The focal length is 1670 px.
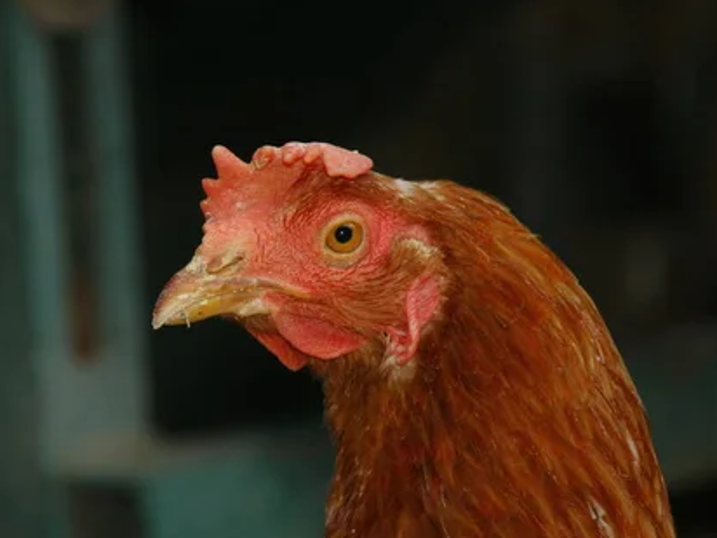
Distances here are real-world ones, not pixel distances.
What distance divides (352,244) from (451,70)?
12.1ft

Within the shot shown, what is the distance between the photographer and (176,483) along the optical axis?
2.95 meters

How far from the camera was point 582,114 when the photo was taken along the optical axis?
17.7 feet

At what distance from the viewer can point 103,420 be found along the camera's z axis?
3.11 meters

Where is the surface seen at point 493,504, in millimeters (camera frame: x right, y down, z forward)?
(131, 227, 1618)

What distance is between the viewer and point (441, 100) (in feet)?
17.4

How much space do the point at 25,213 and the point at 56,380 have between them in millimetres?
310

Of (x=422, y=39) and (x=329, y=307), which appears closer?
(x=329, y=307)

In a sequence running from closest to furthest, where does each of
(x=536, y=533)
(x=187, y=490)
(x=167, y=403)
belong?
(x=536, y=533) → (x=187, y=490) → (x=167, y=403)

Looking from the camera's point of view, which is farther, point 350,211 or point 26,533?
point 26,533

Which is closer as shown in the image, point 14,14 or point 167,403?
point 14,14

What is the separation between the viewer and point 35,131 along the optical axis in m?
3.02

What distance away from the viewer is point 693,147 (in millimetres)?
5108

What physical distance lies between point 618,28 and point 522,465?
148 inches

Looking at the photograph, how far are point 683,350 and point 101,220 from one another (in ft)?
4.86

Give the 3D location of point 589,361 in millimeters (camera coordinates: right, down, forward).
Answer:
(223, 89, 1620)

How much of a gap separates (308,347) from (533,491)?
266 millimetres

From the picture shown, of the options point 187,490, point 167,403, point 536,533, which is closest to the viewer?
point 536,533

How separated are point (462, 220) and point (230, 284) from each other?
0.24 metres

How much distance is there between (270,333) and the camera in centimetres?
171

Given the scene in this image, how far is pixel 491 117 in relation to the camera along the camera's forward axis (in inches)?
210

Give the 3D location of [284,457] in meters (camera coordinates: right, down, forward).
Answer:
(-0.14, 0.36, 3.17)

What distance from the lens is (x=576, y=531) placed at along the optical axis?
1.61 m
